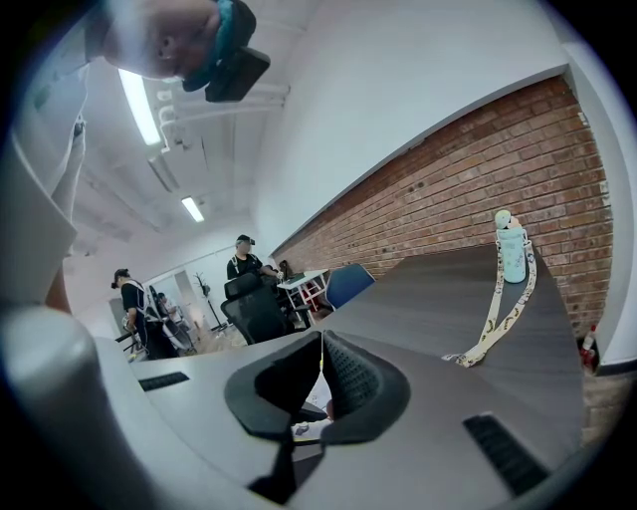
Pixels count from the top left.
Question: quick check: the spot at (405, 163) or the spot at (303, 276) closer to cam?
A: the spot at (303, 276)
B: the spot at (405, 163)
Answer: B: the spot at (405, 163)

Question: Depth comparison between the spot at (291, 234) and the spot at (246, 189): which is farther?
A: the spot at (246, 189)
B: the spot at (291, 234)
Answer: A: the spot at (246, 189)

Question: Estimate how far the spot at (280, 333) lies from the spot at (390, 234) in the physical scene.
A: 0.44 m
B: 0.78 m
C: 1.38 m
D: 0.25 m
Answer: C: 1.38 m

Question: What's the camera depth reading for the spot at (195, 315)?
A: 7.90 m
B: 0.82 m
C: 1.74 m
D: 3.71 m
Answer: D: 3.71 m

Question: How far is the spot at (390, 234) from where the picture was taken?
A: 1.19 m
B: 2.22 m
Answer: A: 1.19 m

